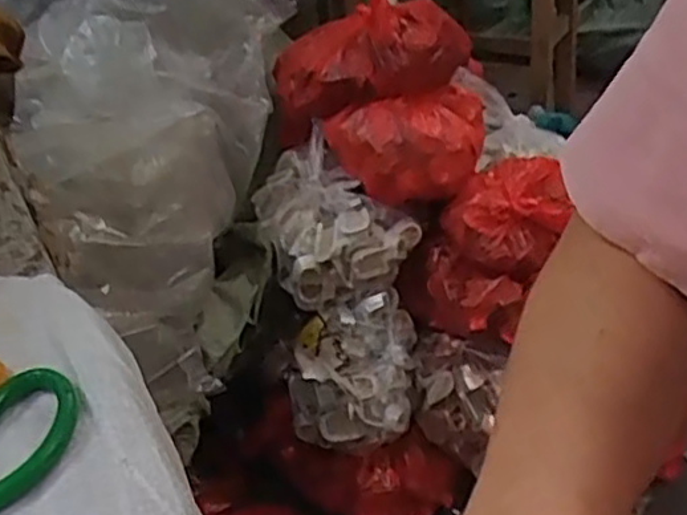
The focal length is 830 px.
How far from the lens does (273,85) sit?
127.9 cm

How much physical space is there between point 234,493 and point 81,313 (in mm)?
798

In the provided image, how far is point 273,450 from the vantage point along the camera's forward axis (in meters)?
1.19

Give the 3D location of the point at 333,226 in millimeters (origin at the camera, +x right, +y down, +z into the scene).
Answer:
(-14, -42, 1133)

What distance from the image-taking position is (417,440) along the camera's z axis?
118.0 cm

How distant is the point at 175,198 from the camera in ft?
3.31

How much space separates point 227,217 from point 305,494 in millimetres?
411

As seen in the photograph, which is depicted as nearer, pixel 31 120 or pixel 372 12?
pixel 31 120

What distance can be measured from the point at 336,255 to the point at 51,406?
0.75 meters

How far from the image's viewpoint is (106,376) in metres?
0.39

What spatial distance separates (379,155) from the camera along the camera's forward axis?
3.681 feet

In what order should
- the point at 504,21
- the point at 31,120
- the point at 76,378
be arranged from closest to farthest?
the point at 76,378
the point at 31,120
the point at 504,21

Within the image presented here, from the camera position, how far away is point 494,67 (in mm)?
1978

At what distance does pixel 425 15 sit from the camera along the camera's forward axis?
1.22 meters

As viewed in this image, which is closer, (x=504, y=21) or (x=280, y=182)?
(x=280, y=182)

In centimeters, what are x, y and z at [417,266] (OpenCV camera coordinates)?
(10.3, 1.2, 117.1)

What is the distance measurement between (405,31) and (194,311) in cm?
49.1

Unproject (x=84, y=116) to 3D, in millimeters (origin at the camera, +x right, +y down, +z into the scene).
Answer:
(-314, -171, 1004)

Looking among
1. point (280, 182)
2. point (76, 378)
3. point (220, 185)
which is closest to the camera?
point (76, 378)

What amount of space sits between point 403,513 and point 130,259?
530mm

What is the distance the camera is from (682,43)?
28.8 centimetres

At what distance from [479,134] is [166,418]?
594 millimetres

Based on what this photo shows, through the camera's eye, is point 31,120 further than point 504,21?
No
